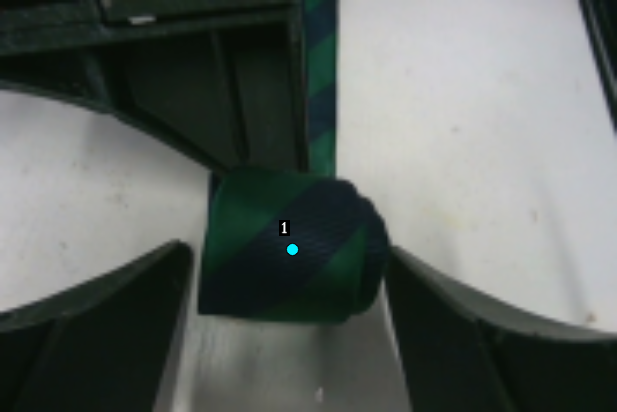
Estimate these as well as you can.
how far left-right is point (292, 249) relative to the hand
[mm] right: 4 millimeters
